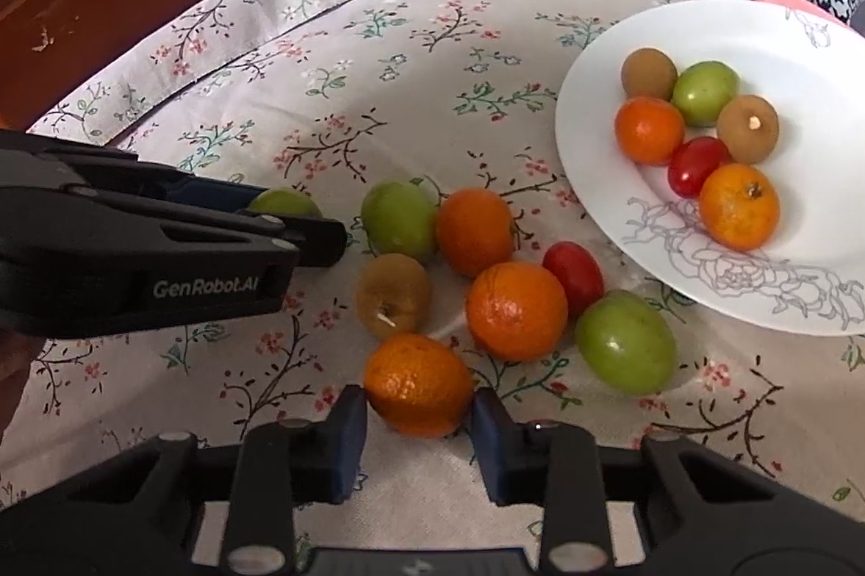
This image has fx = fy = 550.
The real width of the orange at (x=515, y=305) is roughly 1.3 inches.
